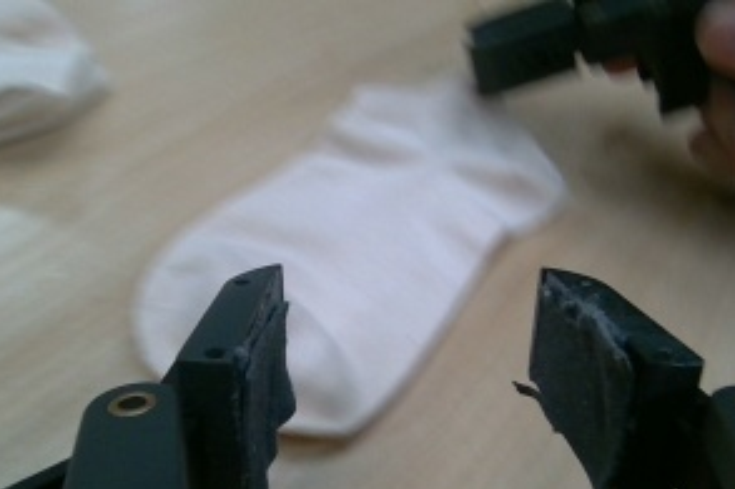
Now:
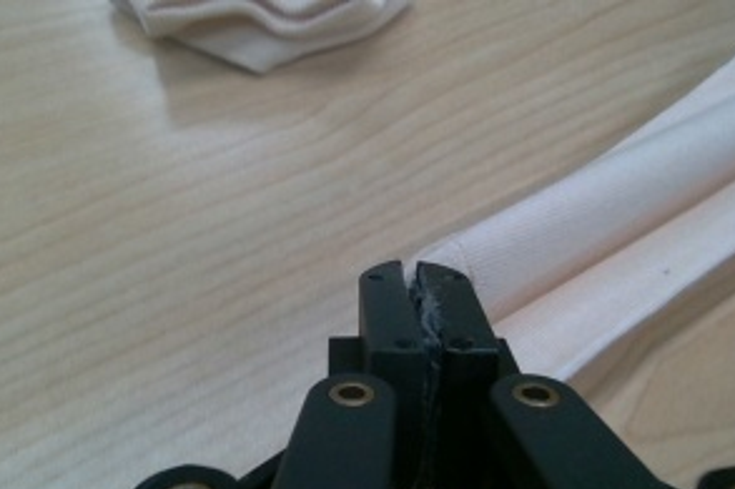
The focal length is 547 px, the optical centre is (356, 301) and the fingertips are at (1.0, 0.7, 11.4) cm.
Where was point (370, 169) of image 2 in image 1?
[74, 252]
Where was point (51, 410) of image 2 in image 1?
out of view
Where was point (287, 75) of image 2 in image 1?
out of view
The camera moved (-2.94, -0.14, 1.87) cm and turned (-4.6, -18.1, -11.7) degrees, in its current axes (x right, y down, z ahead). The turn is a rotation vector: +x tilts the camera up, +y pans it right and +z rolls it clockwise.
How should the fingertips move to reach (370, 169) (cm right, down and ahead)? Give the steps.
Match in image 1: (74, 252)
Lens distortion: small
Corrected for the turn = (74, 252) rotated by (4.6, 18.1, 11.7) degrees = (283, 179)
Parallax in x = 283 − 370 = -87 px
Pixels from centre = 283 − 356 = -73 px
Depth = (focal length × move right − pixels from centre × move ahead) / parallax = (547 × (-2.94) − (-73) × 1.87) / (-87) = (-1608.18 − (-136.51)) / (-87) = -1471.67 / (-87) = 16.9 cm
Right of the camera = (x − centre x) × depth / focal length = (370 − 356) × 16.9 / 547 = 0.4 cm
Down from the camera = (y − centre y) × depth / focal length = (169 − 301) × 16.9 / 547 = -4.1 cm
From the fingertips = (right, down, depth) − fingertips = (0.4, -4.1, 16.9) − (1.0, 0.7, 11.4) = (-0.6, -4.8, 5.5) cm
Would closing now pinch that exact spot? no
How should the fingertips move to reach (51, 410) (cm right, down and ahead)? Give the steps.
Match in image 1: out of view, so can't triangulate
Depth by eye ≈ 12.3 cm
Right of the camera = (x − centre x) × depth / focal length = (51 − 356) × 12.3 / 547 = -6.9 cm
Down from the camera = (y − centre y) × depth / focal length = (410 − 301) × 12.3 / 547 = 2.5 cm
From the fingertips = (right, down, depth) − fingertips = (-6.9, 2.5, 12.3) − (1.0, 0.7, 11.4) = (-7.9, 1.8, 0.9) cm
Would closing now pinch that exact spot? no
